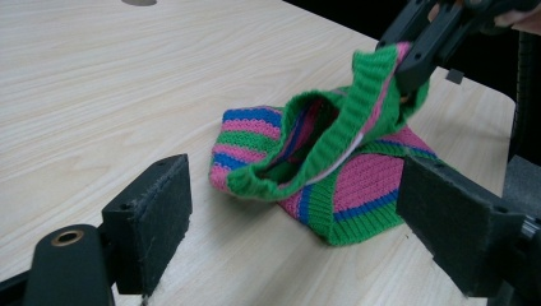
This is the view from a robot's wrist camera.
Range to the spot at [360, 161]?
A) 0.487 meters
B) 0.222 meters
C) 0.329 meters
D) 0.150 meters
B
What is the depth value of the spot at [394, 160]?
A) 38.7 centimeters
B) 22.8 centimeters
B
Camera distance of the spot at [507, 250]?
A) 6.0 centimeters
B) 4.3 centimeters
A
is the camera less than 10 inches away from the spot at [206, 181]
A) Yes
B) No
A
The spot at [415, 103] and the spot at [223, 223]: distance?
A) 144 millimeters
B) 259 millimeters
A
